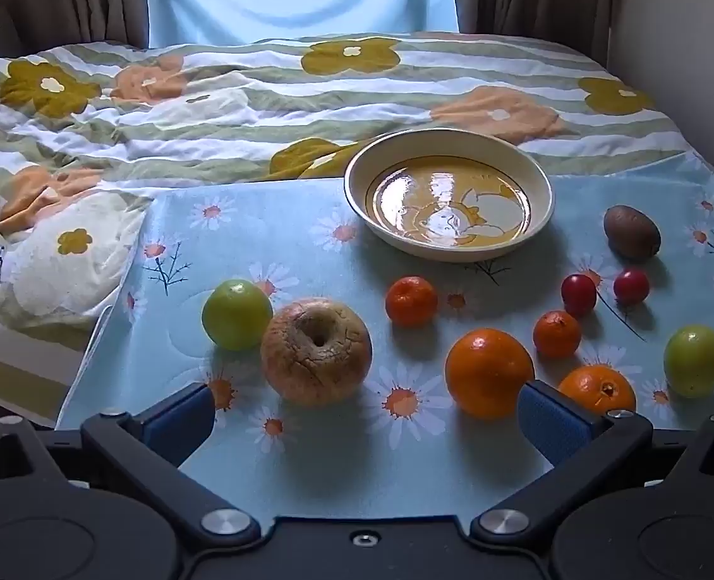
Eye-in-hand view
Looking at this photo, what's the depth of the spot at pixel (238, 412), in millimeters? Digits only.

315

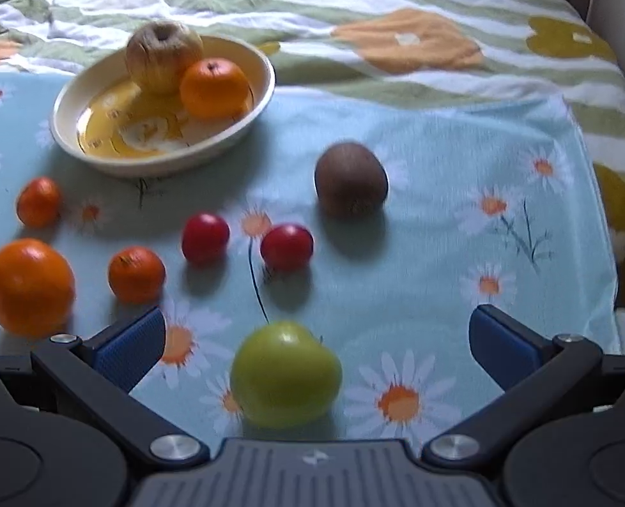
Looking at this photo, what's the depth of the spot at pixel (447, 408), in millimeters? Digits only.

246

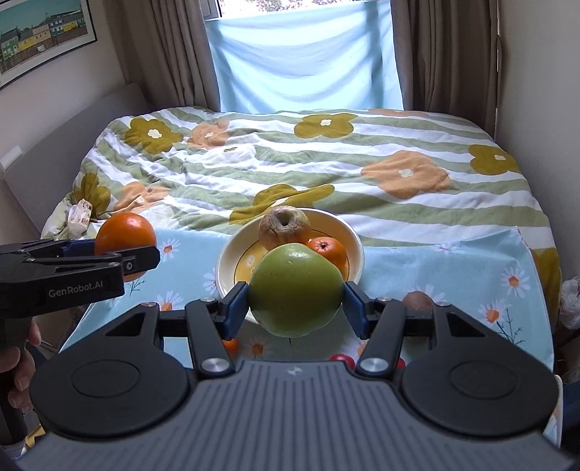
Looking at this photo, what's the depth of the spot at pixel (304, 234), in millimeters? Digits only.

359

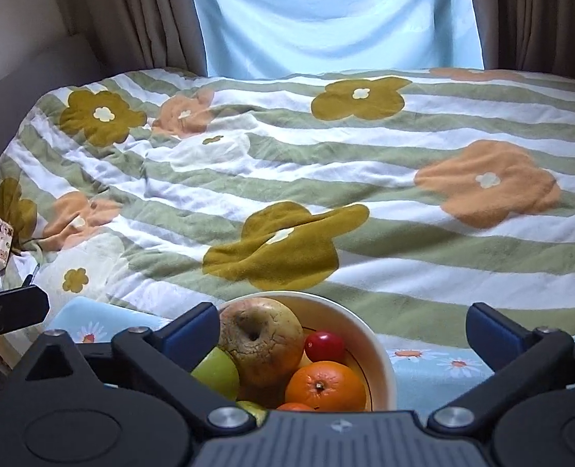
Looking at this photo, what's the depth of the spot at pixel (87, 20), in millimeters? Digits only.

1335

